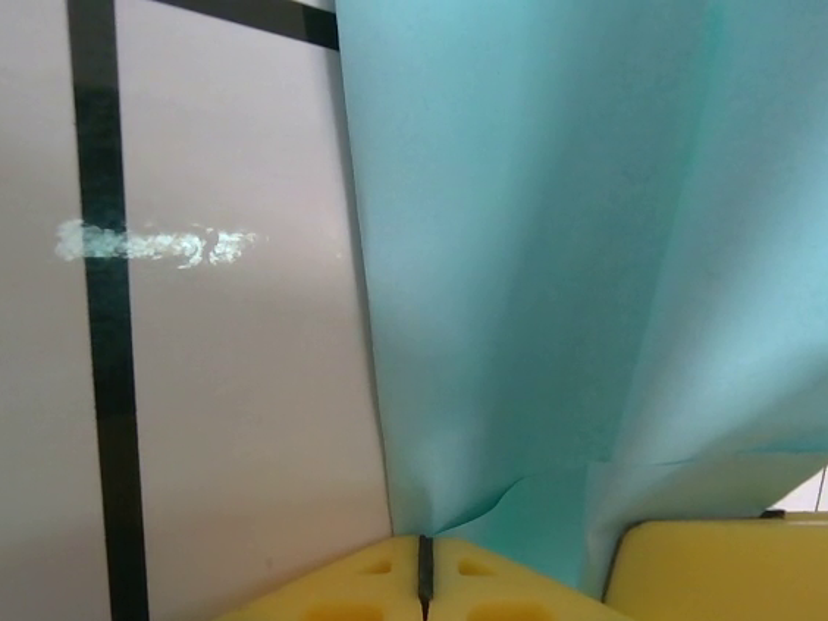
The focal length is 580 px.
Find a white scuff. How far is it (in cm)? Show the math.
Position in the image: (78, 241)
Edges: (59, 242), (245, 247)
Span in the image = sqrt((245 - 59)^2 + (247 - 242)^2) = 186 px
True span ≈ 1.8 cm
Depth = focal length * true span / span in the image = 580 * 1.8 / 186 = 5.6 cm
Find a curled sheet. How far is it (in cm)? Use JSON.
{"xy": [623, 198], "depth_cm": 8.1}
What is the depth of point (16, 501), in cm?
5.6
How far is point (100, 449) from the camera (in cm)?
6.0
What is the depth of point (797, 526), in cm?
6.3
